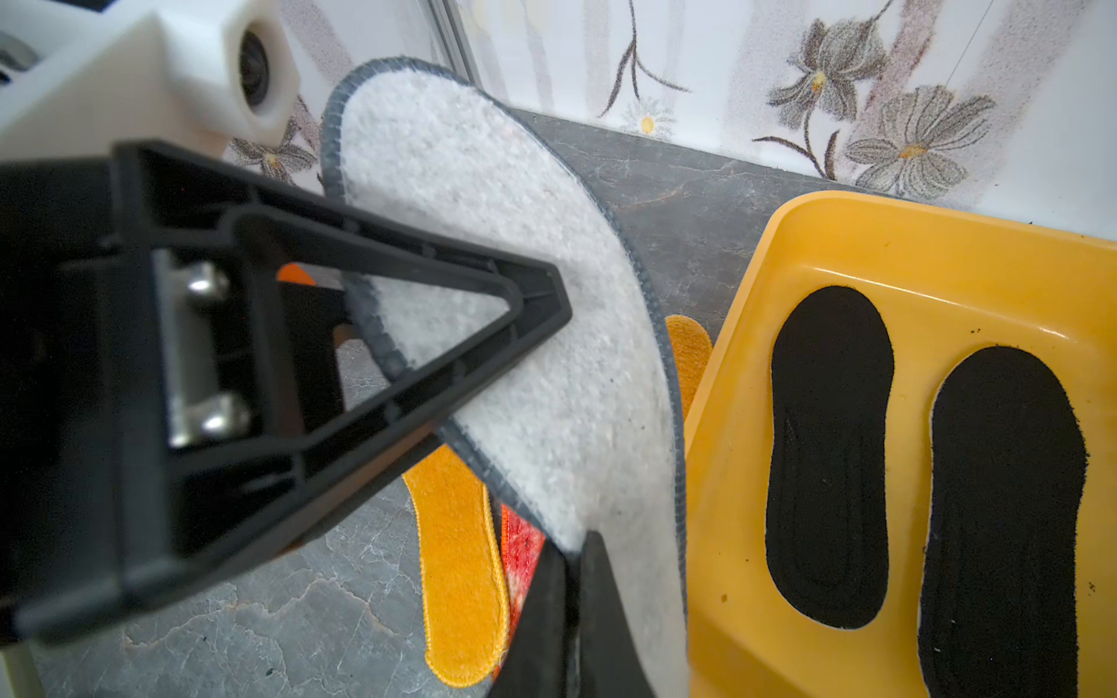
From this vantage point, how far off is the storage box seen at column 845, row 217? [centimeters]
30.6 cm
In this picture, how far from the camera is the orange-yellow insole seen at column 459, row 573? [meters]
0.274 m
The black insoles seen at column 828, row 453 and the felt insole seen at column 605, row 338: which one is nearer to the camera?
the felt insole
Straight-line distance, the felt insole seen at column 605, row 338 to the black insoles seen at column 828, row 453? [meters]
0.234 m
